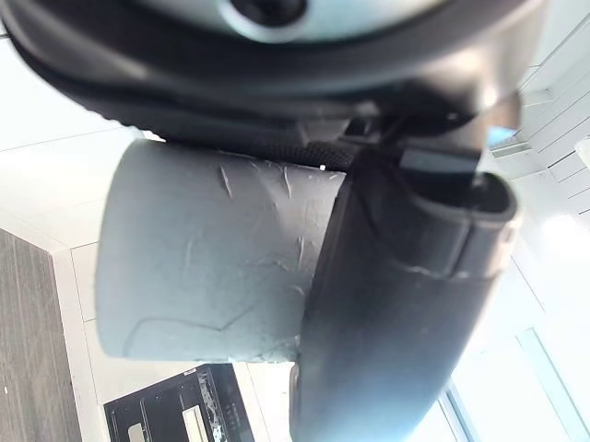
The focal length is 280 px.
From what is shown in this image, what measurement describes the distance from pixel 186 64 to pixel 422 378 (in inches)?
2.98

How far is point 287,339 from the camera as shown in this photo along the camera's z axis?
7.5 centimetres

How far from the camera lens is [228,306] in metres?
0.073

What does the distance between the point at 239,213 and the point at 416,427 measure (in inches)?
2.72

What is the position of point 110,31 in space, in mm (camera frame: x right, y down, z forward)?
(-31, -31, 43)

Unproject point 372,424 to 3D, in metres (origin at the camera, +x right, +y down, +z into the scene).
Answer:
(0.016, 0.047, 0.067)

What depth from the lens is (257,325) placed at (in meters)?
0.074

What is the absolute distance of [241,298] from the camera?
73 mm

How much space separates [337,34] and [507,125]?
0.039 meters

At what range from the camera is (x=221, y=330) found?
7.3 cm

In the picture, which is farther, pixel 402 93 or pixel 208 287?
pixel 208 287

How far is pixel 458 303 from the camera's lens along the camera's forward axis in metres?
0.054

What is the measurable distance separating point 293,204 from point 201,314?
0.123 feet

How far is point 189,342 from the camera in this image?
72 millimetres

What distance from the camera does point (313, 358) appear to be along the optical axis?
0.228ft

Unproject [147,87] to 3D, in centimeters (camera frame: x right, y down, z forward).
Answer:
(-2.7, -2.5, 4.8)

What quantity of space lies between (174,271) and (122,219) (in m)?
0.018

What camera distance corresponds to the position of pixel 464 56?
0.043 meters

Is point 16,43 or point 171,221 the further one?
point 171,221

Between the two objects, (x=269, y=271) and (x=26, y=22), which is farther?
(x=269, y=271)

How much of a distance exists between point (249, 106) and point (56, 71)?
3.5 cm
